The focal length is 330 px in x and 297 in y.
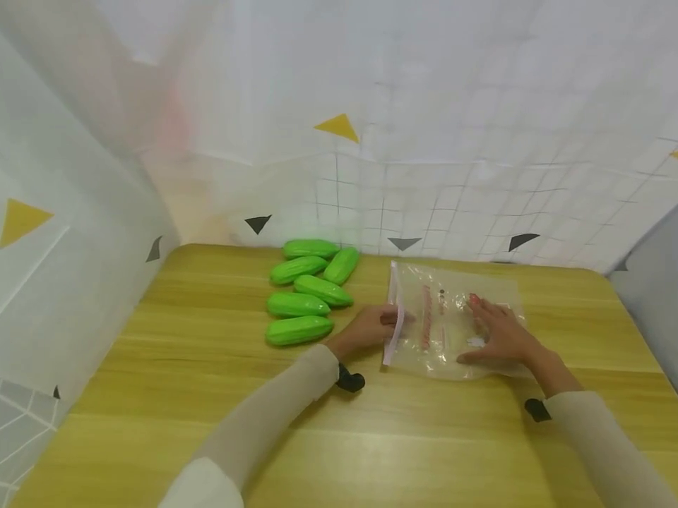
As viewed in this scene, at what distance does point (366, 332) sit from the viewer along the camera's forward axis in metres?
0.580

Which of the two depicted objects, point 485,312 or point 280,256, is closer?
point 485,312

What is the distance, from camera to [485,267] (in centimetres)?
80.5

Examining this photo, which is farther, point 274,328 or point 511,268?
point 511,268

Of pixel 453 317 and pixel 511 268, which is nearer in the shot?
pixel 453 317

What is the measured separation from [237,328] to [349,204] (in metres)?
0.339

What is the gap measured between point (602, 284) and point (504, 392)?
418mm

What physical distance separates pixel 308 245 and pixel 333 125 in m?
0.317

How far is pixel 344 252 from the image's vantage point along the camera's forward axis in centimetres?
74.4

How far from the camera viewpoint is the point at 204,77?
45.8 cm

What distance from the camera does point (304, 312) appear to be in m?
0.621

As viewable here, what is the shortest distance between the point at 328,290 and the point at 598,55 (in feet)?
1.861

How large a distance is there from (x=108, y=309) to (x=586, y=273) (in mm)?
1002

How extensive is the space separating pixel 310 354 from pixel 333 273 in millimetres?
237

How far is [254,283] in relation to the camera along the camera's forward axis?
28.61 inches

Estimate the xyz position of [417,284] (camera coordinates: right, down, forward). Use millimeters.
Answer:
(165, 70, 690)

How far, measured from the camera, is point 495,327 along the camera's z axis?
1.929 feet

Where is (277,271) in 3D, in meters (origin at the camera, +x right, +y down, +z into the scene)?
(-0.125, 0.039, 0.699)

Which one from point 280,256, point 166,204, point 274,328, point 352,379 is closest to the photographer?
point 352,379

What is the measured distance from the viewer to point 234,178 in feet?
2.081

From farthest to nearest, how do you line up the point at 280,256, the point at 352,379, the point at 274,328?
the point at 280,256
the point at 274,328
the point at 352,379

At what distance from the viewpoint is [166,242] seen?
29.44 inches

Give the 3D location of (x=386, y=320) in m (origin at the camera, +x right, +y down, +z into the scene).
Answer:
(0.085, 0.131, 0.594)
